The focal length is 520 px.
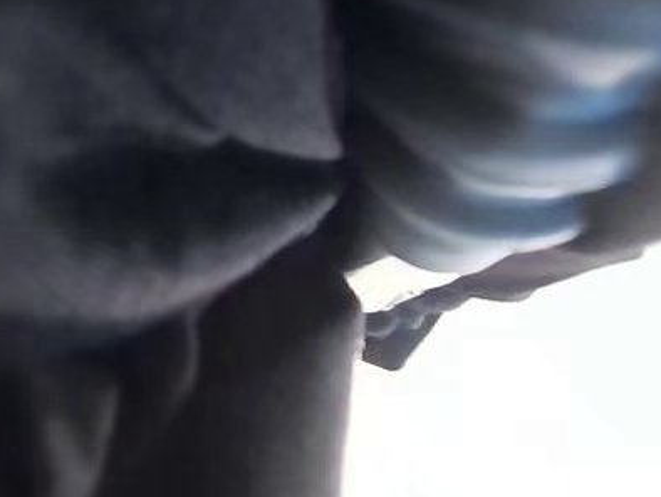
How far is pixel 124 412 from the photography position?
8.1cm

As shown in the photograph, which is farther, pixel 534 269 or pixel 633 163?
pixel 534 269

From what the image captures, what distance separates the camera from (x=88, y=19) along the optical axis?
77 mm

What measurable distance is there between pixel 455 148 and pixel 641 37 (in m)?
0.029

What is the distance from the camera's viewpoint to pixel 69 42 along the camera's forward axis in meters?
0.077

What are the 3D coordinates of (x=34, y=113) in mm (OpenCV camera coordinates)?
(-47, -21, 77)

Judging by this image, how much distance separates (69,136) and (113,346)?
0.037 m

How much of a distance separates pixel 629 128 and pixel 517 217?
2.3 cm

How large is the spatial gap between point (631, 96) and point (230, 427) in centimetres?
7.6

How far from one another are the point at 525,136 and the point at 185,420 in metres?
0.069

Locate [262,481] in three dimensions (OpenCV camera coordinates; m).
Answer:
(-0.012, 0.039, 0.088)

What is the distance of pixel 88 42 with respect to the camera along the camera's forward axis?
0.079 meters

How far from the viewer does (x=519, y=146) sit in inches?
3.21

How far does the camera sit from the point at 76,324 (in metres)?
0.087

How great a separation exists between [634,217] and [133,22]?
0.110 meters

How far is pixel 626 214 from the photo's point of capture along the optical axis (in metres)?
0.120

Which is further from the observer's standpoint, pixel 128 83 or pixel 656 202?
pixel 656 202

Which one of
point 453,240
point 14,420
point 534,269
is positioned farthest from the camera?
point 534,269

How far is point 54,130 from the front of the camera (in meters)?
0.081

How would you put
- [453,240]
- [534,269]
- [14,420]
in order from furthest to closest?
[534,269] → [453,240] → [14,420]

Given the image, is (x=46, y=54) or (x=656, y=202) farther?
(x=656, y=202)

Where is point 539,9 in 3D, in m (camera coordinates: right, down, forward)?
(0.031, -0.036, 0.084)

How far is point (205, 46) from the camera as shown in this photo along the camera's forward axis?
0.089 meters
